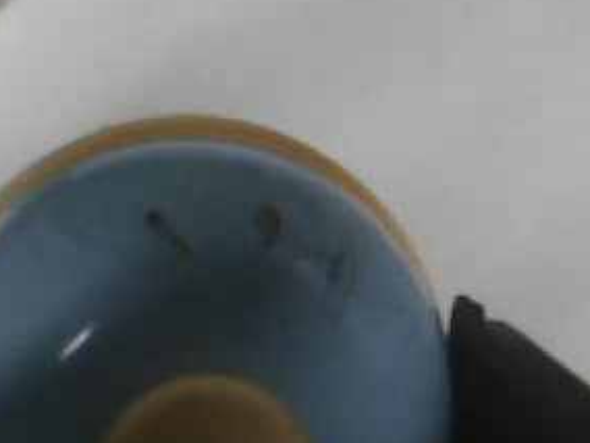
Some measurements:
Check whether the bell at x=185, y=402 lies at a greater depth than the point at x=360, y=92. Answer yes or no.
no
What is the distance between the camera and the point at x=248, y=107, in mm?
~247 mm
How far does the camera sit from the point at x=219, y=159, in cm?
~10.1 cm
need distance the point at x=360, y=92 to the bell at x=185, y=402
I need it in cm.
~17.0 cm
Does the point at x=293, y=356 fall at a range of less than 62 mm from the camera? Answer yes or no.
no
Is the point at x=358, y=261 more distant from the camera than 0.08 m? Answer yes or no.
yes
